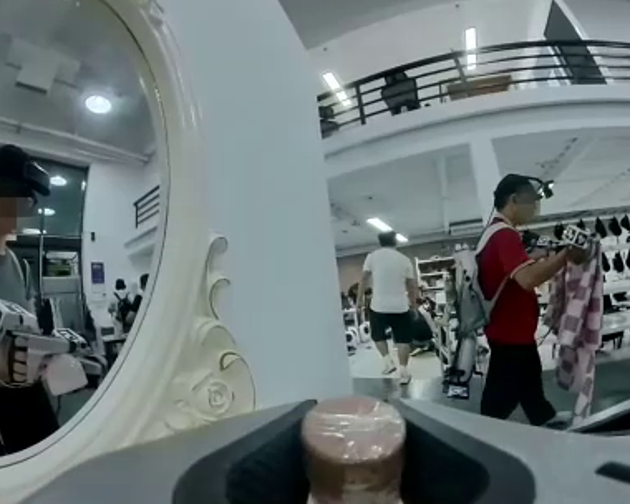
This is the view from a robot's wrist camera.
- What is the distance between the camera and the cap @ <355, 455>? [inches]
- 2.7 inches.
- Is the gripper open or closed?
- The gripper is closed around a brownish-pink object.
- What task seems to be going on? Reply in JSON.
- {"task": "holding a brownish-pink cylindrical object in the gripper"}
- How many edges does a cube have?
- Twelve edges
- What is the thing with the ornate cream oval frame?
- A mirror
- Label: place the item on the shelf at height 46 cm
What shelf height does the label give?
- The label gives a shelf height of 46 cm.
